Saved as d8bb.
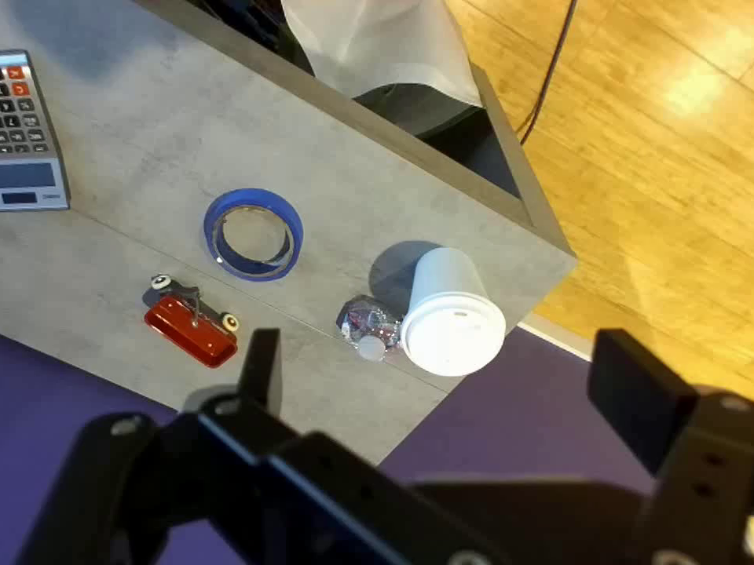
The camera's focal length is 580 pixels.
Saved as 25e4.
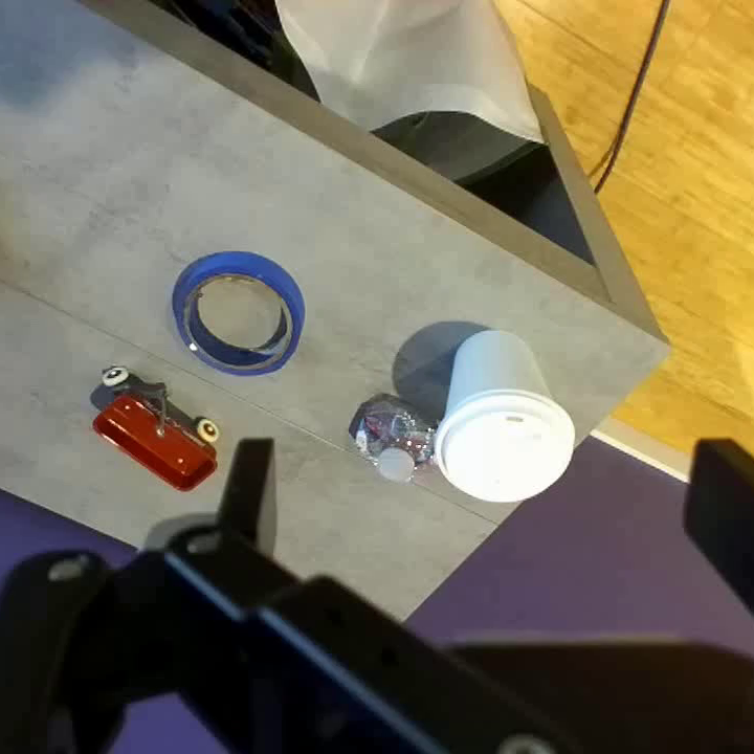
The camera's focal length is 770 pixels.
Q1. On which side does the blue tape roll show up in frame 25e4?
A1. left

